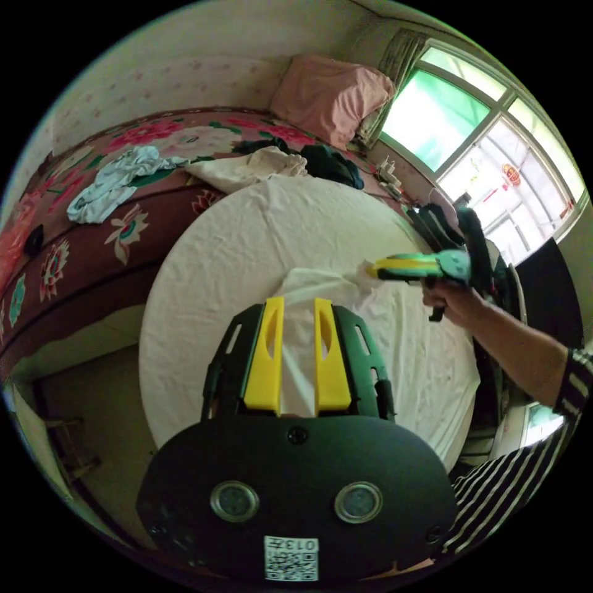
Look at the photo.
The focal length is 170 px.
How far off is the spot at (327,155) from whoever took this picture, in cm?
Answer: 60.6
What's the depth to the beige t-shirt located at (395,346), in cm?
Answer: 34.8
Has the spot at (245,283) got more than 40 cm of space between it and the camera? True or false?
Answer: false
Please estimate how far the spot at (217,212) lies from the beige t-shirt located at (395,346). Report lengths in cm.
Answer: 48.6
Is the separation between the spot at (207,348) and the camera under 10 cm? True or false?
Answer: false
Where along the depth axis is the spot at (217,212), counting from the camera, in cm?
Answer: 31.7
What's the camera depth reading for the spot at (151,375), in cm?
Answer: 17.0
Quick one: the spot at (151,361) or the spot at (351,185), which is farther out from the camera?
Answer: spot at (351,185)
